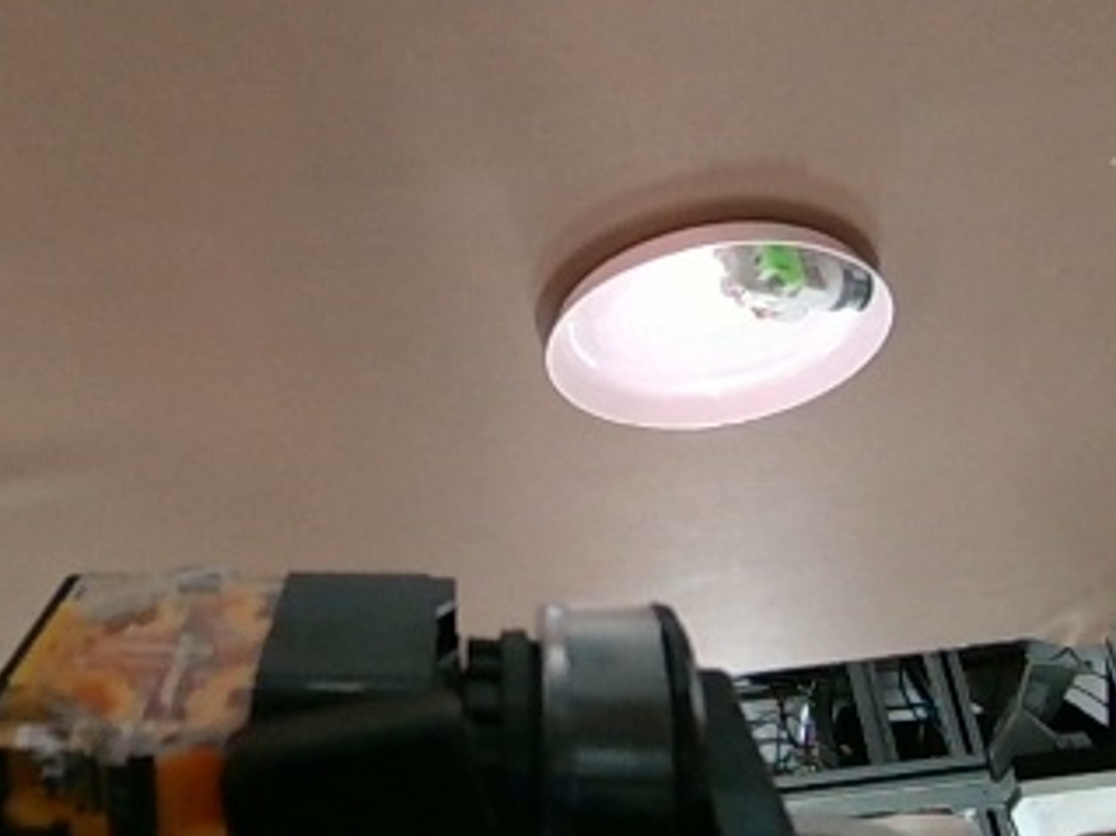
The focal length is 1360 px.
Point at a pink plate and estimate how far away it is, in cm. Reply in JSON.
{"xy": [722, 327], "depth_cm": 69.9}
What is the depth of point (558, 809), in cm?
12.2
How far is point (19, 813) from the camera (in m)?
0.122
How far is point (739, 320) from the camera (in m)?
0.694
